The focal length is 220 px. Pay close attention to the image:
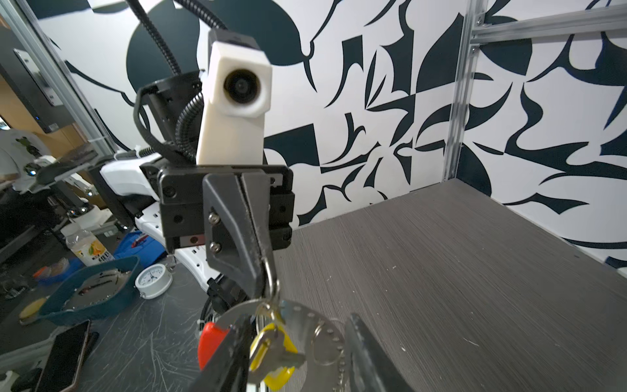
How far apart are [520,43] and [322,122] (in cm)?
49.4

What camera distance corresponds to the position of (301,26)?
54.3 cm

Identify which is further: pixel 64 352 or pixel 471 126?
pixel 471 126

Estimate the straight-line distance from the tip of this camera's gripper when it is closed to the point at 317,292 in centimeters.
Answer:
47.5

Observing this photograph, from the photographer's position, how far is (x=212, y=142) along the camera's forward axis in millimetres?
160

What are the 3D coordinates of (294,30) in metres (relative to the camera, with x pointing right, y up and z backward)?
(-0.011, 0.391, -0.544)

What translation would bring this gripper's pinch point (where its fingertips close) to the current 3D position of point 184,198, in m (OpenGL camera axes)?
(-0.077, 0.050, -0.055)

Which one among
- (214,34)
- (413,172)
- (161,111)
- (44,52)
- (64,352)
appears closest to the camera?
(214,34)

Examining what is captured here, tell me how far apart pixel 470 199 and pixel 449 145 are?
0.655 feet

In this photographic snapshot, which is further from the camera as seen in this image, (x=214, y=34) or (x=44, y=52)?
(x=44, y=52)

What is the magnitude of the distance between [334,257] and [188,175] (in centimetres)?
52.4

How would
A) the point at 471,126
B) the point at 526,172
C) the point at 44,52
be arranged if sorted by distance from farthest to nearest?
the point at 471,126 > the point at 526,172 > the point at 44,52

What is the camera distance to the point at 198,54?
53.0cm

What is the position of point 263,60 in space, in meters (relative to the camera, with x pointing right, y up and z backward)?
(-0.021, 0.074, -0.127)

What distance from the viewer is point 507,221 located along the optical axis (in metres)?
0.582

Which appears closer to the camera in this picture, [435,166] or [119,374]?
[119,374]

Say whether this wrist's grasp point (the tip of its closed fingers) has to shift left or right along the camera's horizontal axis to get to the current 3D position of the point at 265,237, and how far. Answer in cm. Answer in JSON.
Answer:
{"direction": "left", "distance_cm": 1.8}

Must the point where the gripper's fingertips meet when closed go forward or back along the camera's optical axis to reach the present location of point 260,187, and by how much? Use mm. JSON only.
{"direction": "forward", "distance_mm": 58}

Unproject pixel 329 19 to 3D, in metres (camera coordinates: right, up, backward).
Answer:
(0.077, 0.419, -0.547)

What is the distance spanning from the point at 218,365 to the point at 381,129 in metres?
0.754

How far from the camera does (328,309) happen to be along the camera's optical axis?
0.497 metres

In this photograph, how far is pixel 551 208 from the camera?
54.1 cm

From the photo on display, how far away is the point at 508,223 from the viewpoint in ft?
1.887

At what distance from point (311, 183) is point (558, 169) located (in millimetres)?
614

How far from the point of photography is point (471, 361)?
370mm

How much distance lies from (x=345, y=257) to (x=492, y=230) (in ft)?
1.267

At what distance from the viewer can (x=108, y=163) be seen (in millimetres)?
402
